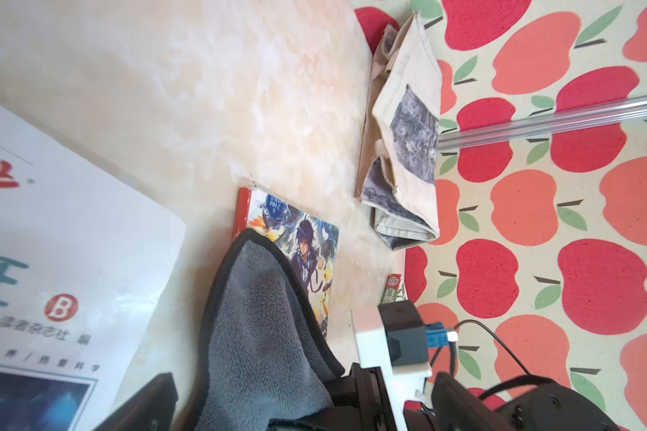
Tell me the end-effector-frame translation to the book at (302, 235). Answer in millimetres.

2 mm left / 41 mm down / 188 mm forward

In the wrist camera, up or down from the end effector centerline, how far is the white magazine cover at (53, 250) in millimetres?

31 mm up

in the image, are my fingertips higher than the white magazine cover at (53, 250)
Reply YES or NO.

NO

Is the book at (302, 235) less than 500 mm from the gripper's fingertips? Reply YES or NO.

YES

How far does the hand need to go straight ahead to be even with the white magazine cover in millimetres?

35 mm

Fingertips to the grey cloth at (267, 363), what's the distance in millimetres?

96 mm

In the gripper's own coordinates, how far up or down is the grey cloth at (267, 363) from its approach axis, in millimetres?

69 mm down

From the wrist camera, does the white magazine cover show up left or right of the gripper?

Left

